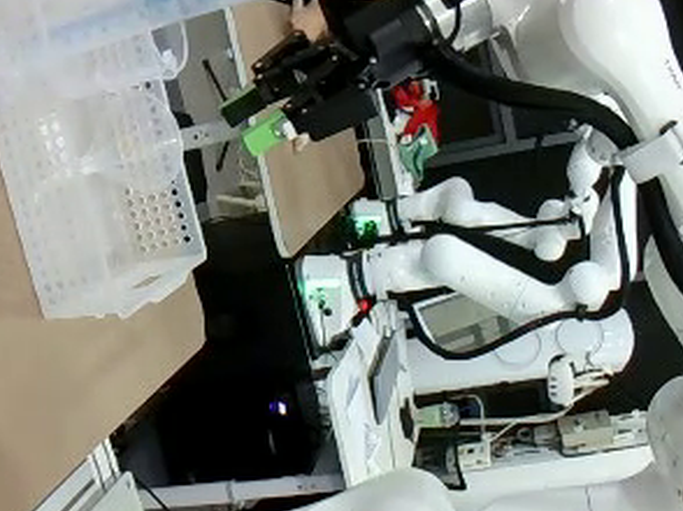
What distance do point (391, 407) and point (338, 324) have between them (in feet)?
1.942

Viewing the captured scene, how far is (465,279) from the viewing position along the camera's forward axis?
6.214ft

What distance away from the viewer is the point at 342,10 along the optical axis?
0.657 metres

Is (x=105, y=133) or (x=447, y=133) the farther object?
(x=447, y=133)

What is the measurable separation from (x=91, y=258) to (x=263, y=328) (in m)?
1.430

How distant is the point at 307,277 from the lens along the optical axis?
192.5 centimetres

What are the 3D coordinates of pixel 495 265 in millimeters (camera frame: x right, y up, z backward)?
(353, -22, -1903)

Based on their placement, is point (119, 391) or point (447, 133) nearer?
point (119, 391)

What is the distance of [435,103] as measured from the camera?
14.924 feet

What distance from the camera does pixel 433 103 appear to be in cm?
454.9

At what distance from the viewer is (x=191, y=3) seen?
0.632 m

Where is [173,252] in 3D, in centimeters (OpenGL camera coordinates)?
(-16.5, 0.4, -81.4)

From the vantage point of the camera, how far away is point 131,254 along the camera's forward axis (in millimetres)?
818

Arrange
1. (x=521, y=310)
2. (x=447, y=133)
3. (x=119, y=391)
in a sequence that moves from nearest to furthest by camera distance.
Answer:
(x=119, y=391) < (x=521, y=310) < (x=447, y=133)

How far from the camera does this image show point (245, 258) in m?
2.132

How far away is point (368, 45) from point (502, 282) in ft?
4.310

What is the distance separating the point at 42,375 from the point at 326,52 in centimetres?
34.4

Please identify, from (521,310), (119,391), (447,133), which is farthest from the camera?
(447,133)

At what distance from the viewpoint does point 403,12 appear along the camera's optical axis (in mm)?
645

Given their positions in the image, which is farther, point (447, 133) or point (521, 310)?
point (447, 133)

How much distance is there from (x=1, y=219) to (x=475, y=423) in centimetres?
425.8

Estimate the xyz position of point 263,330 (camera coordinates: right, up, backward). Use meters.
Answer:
(-0.191, -0.184, -2.052)

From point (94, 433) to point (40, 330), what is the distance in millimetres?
107
